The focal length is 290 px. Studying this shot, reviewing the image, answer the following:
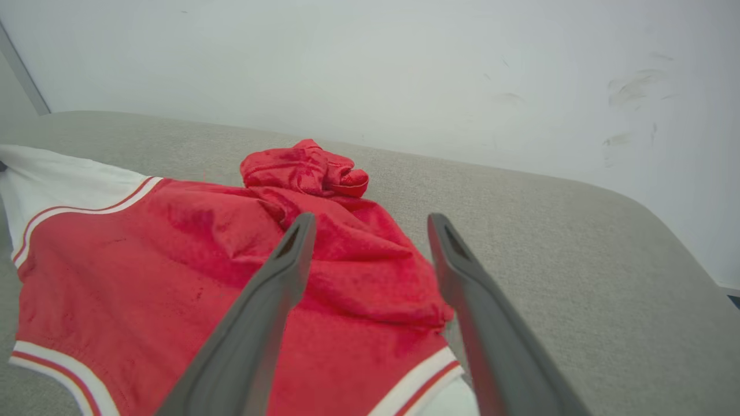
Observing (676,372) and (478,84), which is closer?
(676,372)

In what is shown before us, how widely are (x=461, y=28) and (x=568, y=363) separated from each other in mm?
498

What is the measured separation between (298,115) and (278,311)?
2.032 ft

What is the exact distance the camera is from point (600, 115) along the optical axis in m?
0.49

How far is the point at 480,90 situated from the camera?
51.9cm

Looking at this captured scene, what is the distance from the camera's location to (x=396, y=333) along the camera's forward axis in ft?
0.65

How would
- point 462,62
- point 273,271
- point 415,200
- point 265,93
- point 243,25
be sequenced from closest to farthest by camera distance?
point 273,271 < point 415,200 < point 462,62 < point 243,25 < point 265,93

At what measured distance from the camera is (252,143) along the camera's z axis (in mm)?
430

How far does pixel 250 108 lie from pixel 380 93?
12.18 inches

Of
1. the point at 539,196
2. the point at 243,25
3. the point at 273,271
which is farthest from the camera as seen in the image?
the point at 243,25

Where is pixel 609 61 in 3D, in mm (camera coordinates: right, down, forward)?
(396, -237, 446)

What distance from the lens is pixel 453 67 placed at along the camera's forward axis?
0.51 meters

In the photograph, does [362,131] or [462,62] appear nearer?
[462,62]

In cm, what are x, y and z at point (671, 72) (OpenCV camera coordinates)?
(49.4, -21.6, 42.9)

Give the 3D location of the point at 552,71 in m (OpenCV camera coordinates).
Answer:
(0.317, -0.229, 0.475)

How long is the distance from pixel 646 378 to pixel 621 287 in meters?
0.09

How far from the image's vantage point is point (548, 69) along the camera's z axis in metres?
0.47

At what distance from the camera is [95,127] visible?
1.502 ft

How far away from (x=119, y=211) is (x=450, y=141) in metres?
0.54

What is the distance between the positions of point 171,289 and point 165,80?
66.6cm

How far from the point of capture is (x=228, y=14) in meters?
0.54

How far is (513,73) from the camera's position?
49.1 centimetres

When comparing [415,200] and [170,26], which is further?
[170,26]
